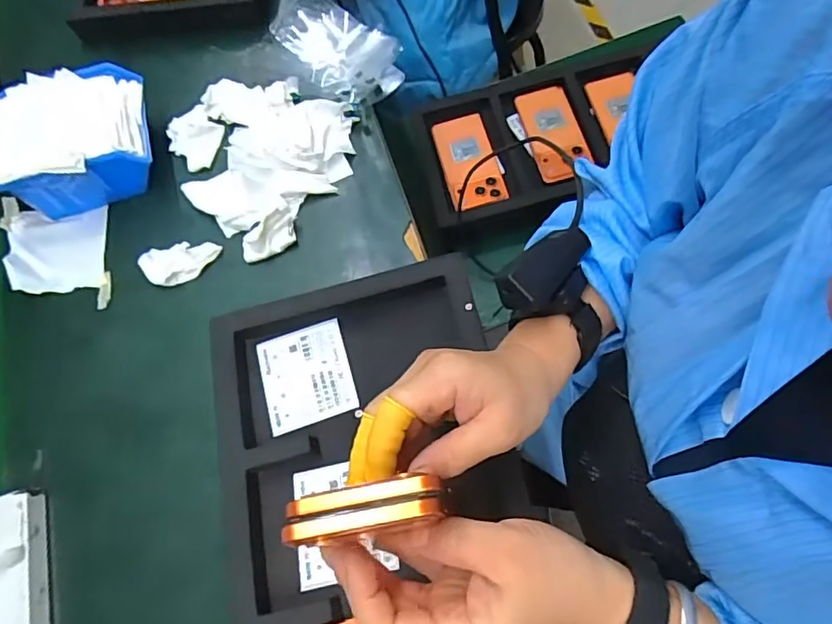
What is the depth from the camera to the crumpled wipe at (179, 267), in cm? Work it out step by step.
Edges: (138, 266), (222, 247)
True span across the line of sight ≈ 8.2 cm
Span in pixels = √((222 − 138)² + (266 − 247)²) = 86 px
Focal length ≈ 540 px
Depth = focal length × true span / span in pixels = 540 × 8.2 / 86 = 51.5 cm
